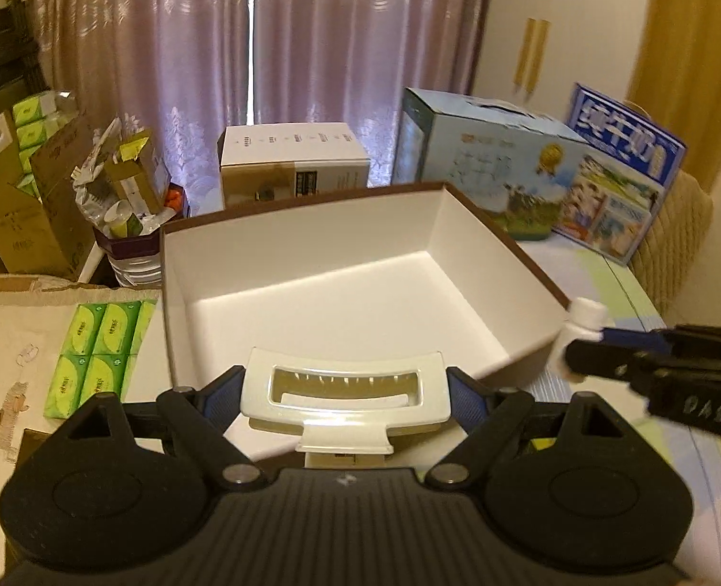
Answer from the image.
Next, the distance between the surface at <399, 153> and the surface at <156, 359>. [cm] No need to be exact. 44
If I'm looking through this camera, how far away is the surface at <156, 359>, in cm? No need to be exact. 33
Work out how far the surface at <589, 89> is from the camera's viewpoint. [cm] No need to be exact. 42
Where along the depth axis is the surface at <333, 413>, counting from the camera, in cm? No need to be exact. 13
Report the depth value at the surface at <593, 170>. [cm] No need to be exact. 50
